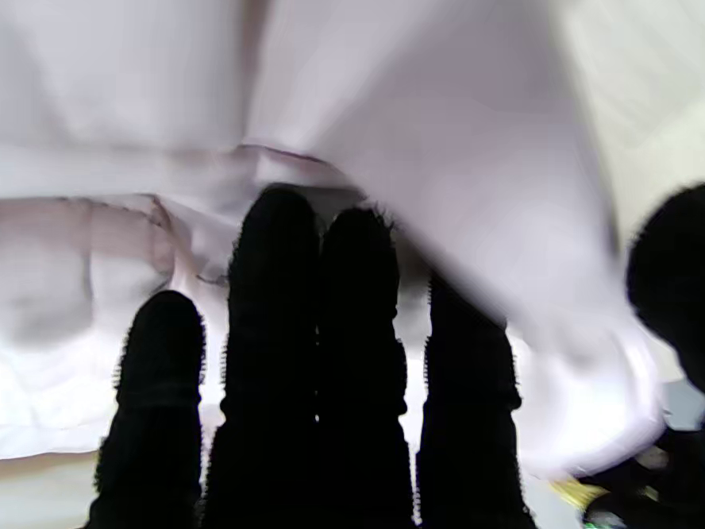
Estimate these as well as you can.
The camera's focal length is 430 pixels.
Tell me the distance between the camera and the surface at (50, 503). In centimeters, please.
39.2 centimetres
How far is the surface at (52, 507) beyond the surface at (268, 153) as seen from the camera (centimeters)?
28.8 centimetres
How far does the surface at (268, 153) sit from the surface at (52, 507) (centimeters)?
44.4 centimetres
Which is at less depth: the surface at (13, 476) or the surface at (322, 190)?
the surface at (322, 190)
